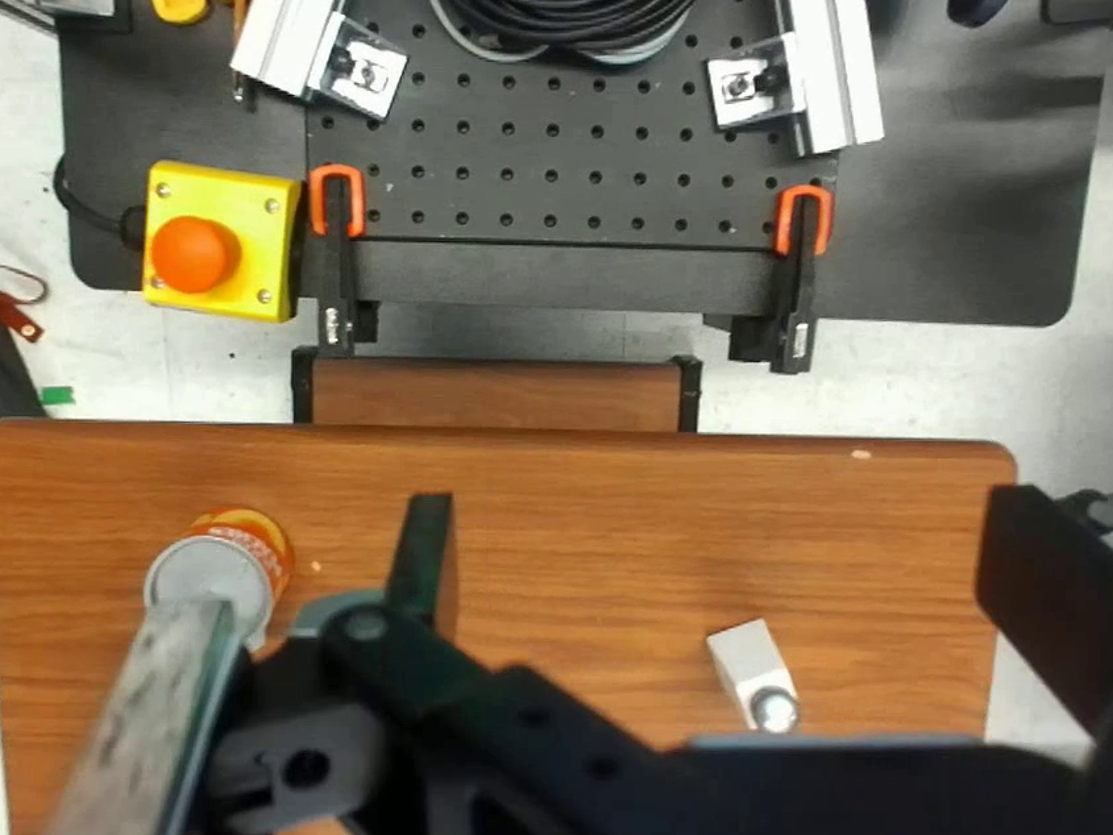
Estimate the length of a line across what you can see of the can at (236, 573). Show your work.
Physical size ≈ 6.2 cm
Edge pixels: (170, 544), (282, 593)
Size in the image = √((282 - 170)² + (593 - 544)²) = 122 px
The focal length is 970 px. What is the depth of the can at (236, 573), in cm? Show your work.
Distance from the camera = focal length · physical size / size in the image = 970 · 6.2 / 122 = 49.3 cm
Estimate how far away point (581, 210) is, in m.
0.55
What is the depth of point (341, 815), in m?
0.12
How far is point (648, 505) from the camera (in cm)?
56.4
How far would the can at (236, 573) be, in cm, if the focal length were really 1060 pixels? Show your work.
Distance from the camera = focal length · physical size / size in the image = 1060 · 6.2 / 122 = 53.9 cm
